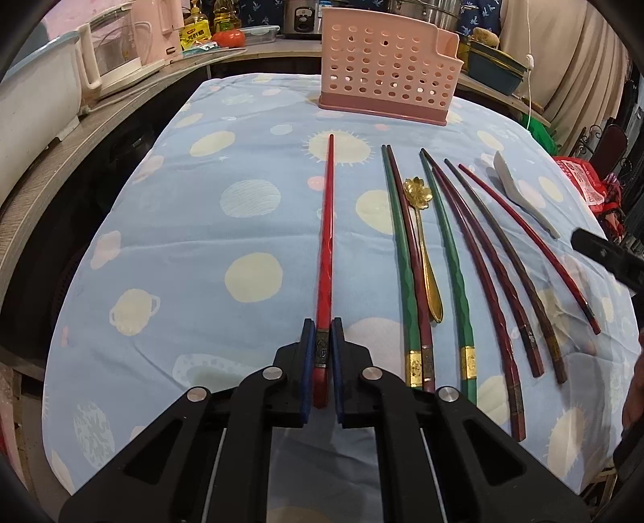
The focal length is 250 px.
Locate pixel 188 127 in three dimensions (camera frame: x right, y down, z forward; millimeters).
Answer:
(-179, -179, 261)

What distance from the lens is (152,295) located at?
131 millimetres

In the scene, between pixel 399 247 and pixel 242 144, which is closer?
pixel 399 247

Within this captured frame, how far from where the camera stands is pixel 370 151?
0.224m

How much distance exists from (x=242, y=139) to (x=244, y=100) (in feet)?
0.455

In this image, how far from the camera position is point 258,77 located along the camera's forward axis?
0.374m

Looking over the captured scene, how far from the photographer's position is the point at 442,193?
0.641ft

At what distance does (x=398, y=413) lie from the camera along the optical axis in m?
0.056

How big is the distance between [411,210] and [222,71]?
702mm

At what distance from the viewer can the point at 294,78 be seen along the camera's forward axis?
0.370 meters

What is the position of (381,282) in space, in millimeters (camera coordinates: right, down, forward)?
(35, 13, 144)

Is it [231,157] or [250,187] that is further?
[231,157]

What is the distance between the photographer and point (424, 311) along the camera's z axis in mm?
131

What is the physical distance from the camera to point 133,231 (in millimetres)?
160

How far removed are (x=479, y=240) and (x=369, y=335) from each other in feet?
0.395

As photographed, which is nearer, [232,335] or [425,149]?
[232,335]

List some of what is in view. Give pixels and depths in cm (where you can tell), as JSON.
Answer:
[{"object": "pink perforated utensil holder", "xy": [386, 68], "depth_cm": 22.6}, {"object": "red chopstick", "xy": [326, 241], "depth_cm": 15.8}, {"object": "gold flower spoon", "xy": [423, 237], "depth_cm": 16.5}, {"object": "kettle", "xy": [112, 52]}]

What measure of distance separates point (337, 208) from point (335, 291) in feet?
0.218
